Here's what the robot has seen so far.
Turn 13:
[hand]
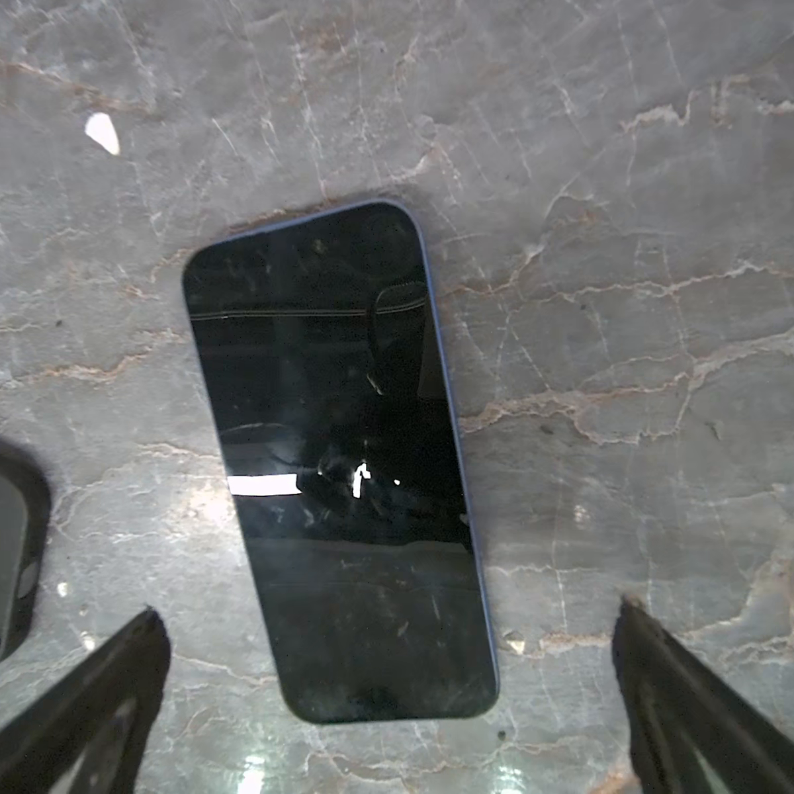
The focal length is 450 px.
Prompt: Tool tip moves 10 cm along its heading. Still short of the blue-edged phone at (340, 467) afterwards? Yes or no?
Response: No

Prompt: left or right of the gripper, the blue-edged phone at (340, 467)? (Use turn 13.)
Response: Left

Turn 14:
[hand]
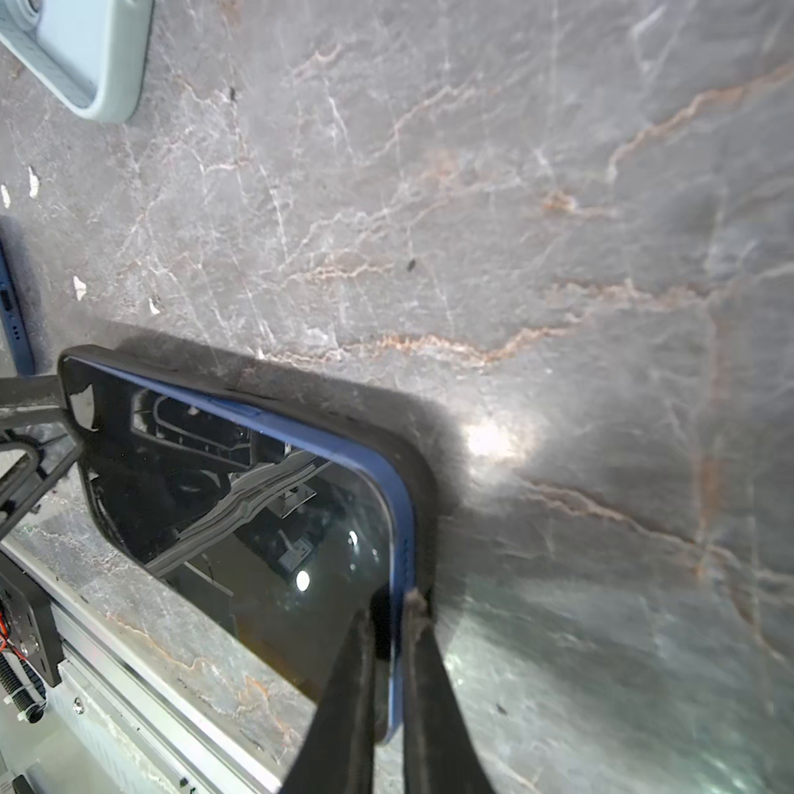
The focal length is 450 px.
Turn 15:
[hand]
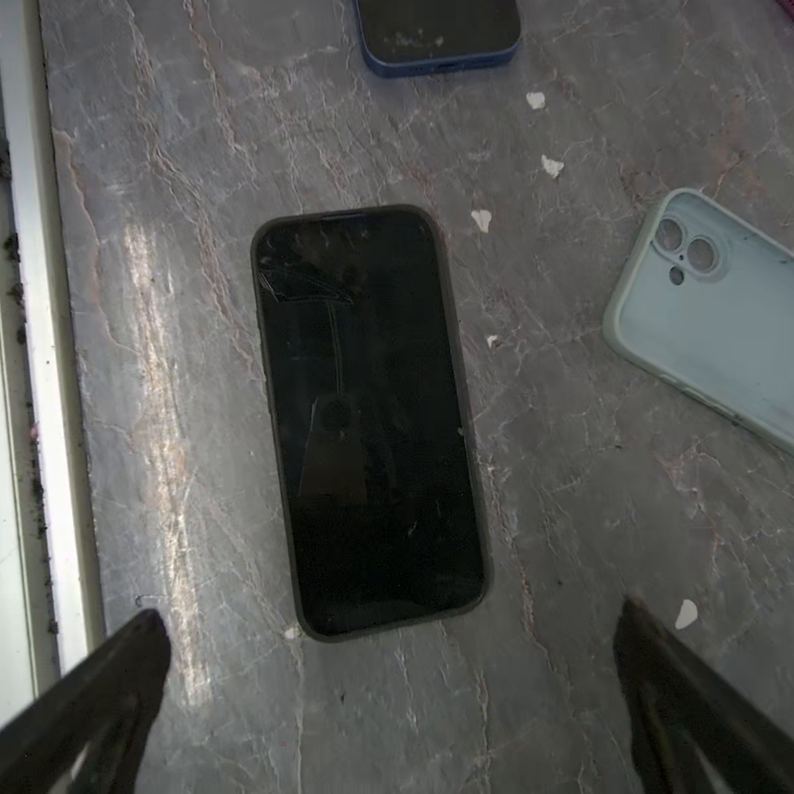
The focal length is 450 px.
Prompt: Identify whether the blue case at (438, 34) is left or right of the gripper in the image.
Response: Right

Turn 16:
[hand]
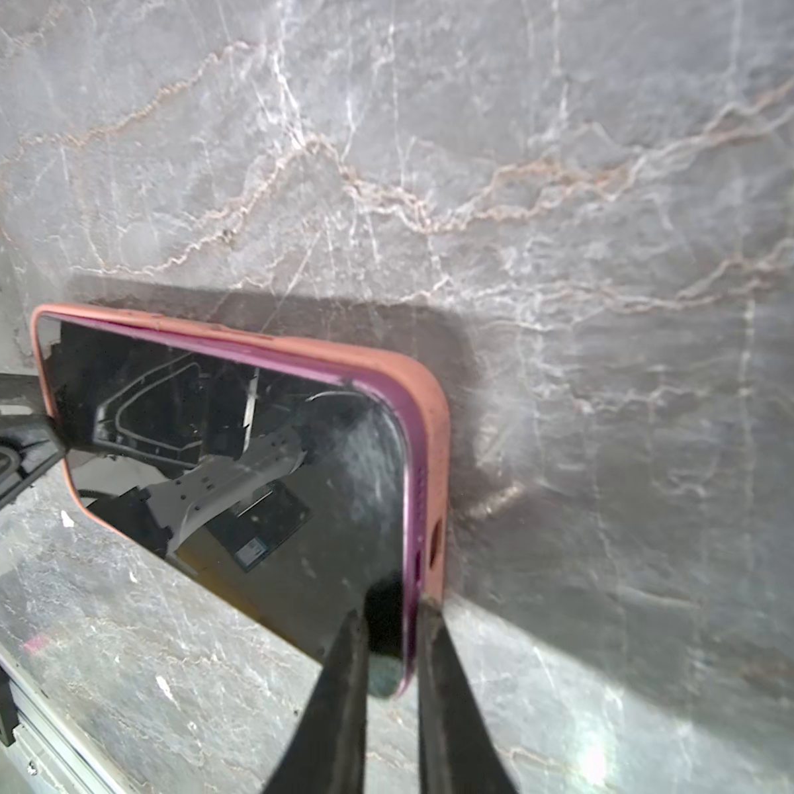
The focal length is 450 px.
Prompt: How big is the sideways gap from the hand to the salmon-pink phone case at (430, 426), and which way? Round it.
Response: 1 cm right

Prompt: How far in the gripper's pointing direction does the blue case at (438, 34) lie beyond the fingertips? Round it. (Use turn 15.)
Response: 17 cm

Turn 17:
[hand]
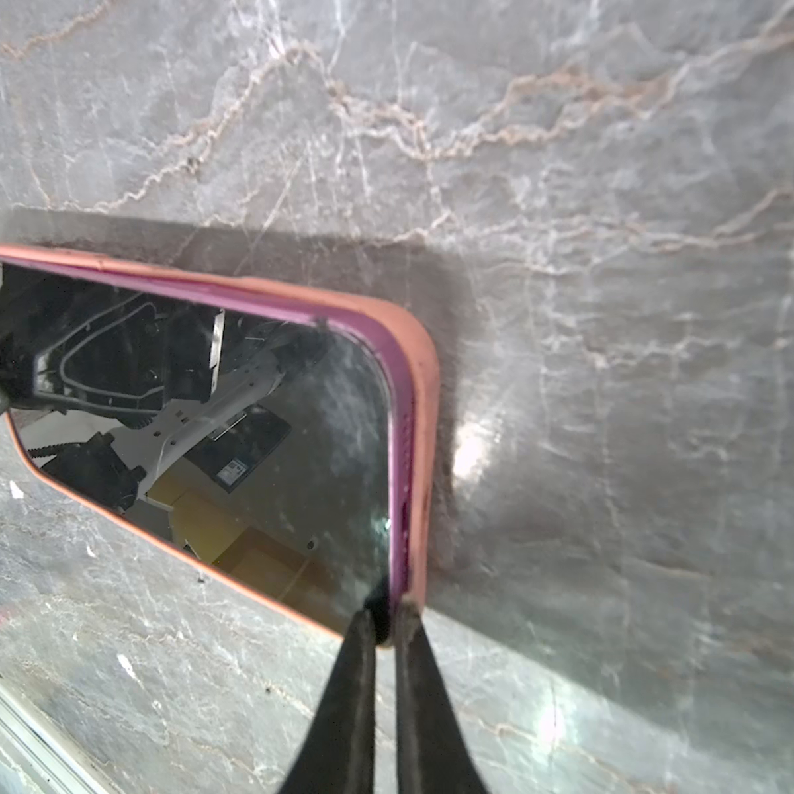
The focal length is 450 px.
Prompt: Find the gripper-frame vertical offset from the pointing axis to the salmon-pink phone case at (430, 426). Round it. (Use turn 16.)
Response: 4 cm up

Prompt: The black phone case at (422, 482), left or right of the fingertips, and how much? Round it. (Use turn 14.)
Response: 1 cm right

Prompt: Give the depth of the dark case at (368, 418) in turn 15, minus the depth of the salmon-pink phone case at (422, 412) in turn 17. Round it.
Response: 9 cm

